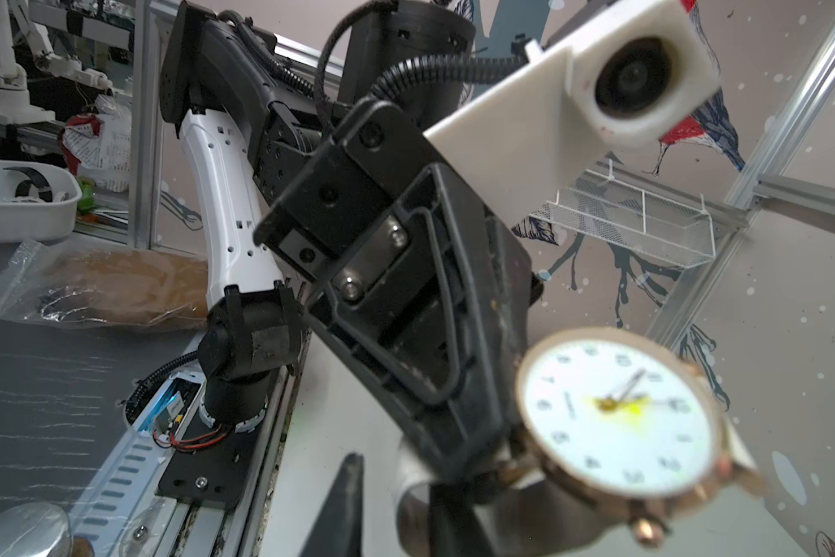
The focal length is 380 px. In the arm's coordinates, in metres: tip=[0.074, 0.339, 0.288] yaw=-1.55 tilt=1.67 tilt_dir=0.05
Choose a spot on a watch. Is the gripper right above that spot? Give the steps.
Watch: at (620, 416)
Going straight down, the gripper lands at: (398, 471)
Offset right in the image ~ 0.023 m
Offset up in the image ~ -0.023 m (measured parallel to the ground, though from here the point appears above the landing spot)
Image right, in the arm's axes = (cos(yaw), sin(yaw)) = (cos(-1.55), sin(-1.55)) = (0.021, -1.000)
Image up, in the arm's axes = (-sin(yaw), cos(yaw)) = (1.000, 0.021)
Move = offset right * image right + offset up * image up = 0.023 * (0.021, -1.000) + (-0.023) * (1.000, 0.021) = (-0.023, -0.023) m
Target = tip + move = (0.074, 0.339) + (-0.023, -0.023) = (0.051, 0.316) m
Distance to move = sqrt((-0.023)**2 + (-0.023)**2) = 0.033 m
Lined up (within 0.02 m)? 0.033 >= 0.02, so no
